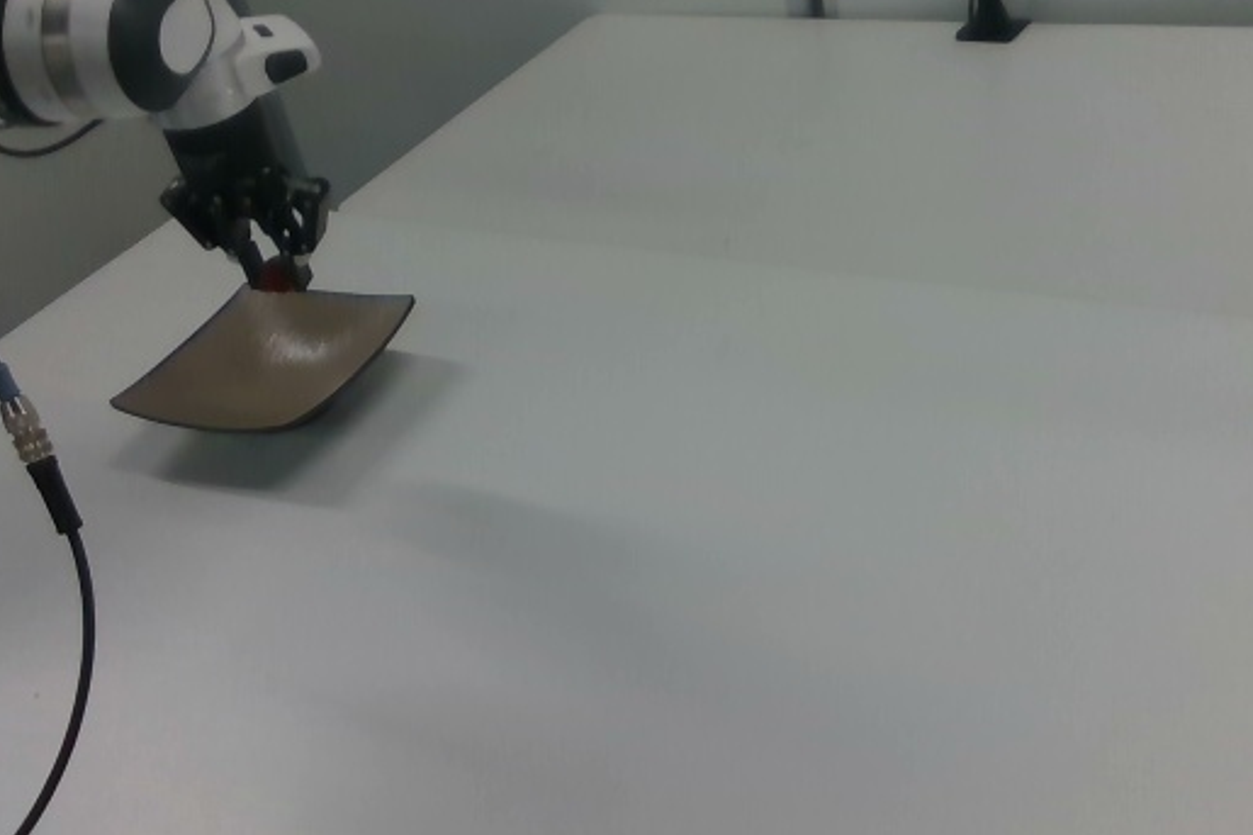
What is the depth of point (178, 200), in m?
1.179
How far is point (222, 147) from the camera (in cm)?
110.3
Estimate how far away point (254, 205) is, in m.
1.152
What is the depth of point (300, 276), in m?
1.214
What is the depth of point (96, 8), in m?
0.935
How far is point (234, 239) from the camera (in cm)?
119.3
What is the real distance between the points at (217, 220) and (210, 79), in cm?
14.9
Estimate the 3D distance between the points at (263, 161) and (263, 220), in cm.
5.4
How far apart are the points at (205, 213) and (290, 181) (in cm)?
9.6
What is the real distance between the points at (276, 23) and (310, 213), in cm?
14.7
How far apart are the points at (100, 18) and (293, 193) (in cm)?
24.7
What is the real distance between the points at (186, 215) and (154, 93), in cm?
23.4
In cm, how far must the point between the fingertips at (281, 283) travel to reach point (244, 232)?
5.2
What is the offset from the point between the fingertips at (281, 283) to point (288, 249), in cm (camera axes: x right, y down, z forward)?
1.8, -2.6, -4.6
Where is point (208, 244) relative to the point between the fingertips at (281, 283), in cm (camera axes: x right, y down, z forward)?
-5.1, -3.1, -3.2
